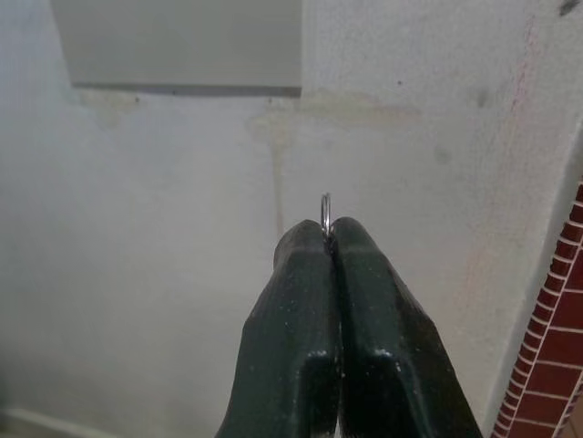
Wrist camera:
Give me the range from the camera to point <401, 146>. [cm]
36.8 centimetres

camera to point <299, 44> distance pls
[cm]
35.2 centimetres

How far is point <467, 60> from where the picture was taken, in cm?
32.2 centimetres

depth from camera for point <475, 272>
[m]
0.404 metres

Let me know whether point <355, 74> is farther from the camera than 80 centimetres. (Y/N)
N

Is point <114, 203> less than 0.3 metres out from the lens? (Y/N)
N

